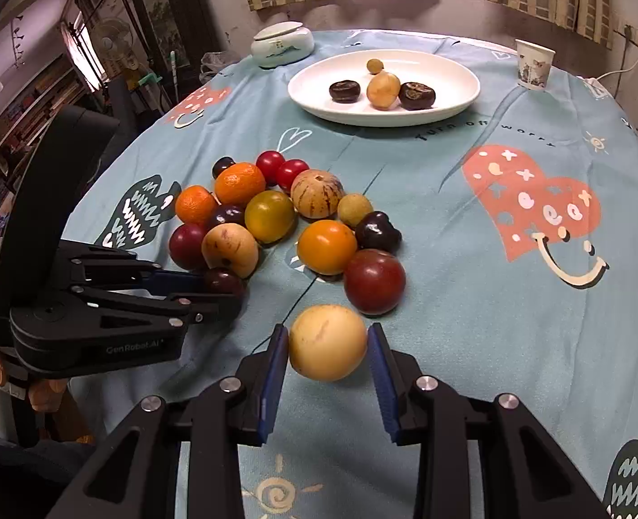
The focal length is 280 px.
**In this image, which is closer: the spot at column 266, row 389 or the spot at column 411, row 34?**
spot at column 266, row 389

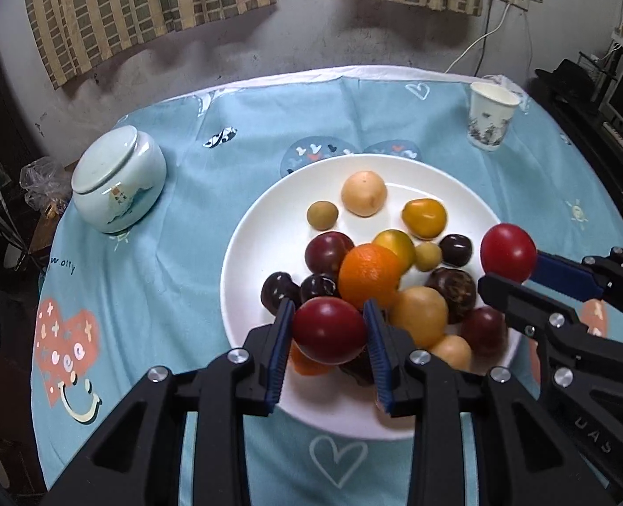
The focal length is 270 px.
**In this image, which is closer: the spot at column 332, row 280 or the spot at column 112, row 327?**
spot at column 332, row 280

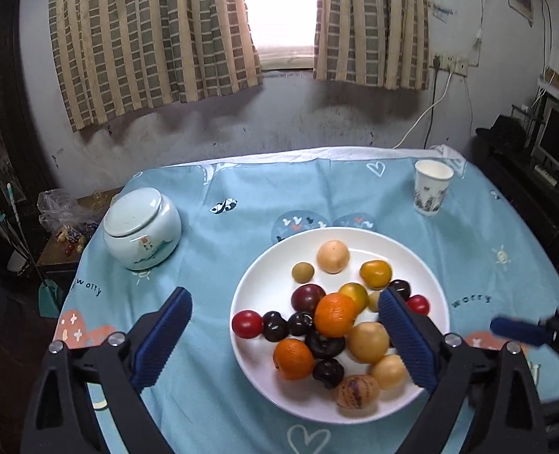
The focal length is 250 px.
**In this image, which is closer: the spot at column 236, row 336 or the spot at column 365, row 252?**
spot at column 236, row 336

